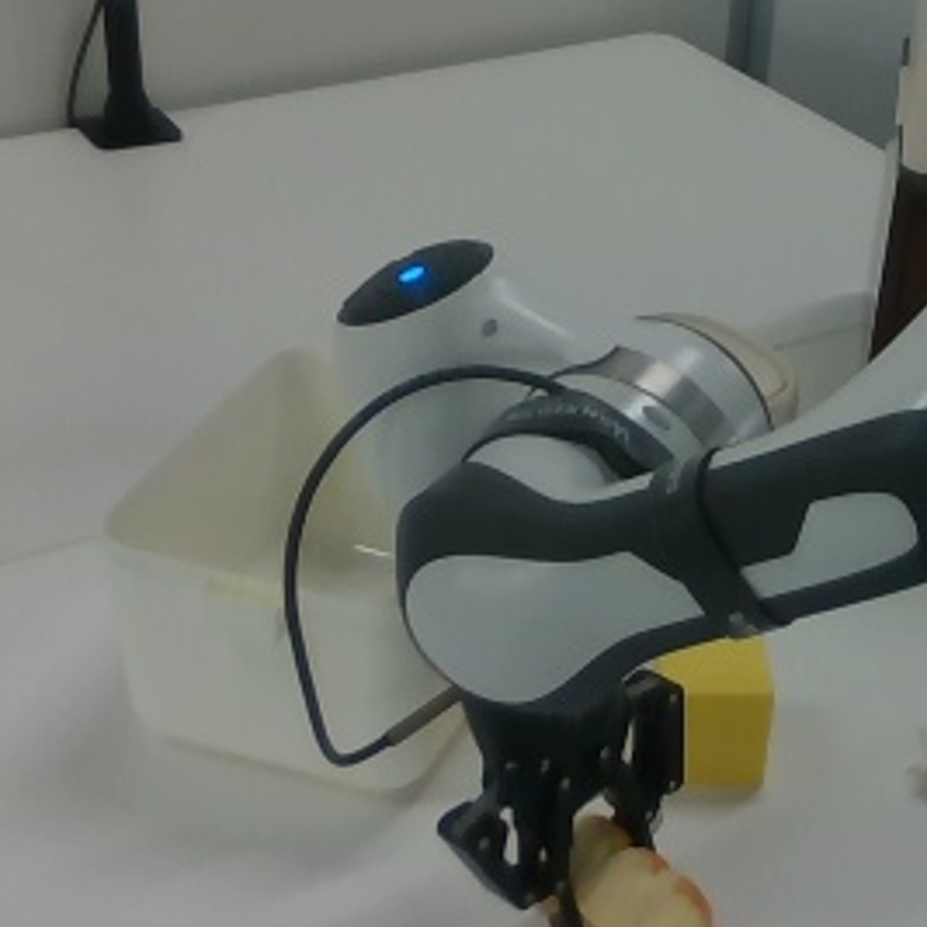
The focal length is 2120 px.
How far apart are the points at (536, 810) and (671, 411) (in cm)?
25.6
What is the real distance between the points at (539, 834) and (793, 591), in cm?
33.0
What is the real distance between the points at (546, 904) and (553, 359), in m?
0.308
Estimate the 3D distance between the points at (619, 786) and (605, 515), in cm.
30.9
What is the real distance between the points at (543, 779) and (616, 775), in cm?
4.1
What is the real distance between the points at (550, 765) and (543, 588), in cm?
25.2
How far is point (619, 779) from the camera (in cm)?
100.1
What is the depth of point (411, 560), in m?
0.764
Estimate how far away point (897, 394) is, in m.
0.671
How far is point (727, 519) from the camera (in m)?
0.698
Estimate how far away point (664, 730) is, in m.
1.021
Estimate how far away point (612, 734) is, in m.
0.996
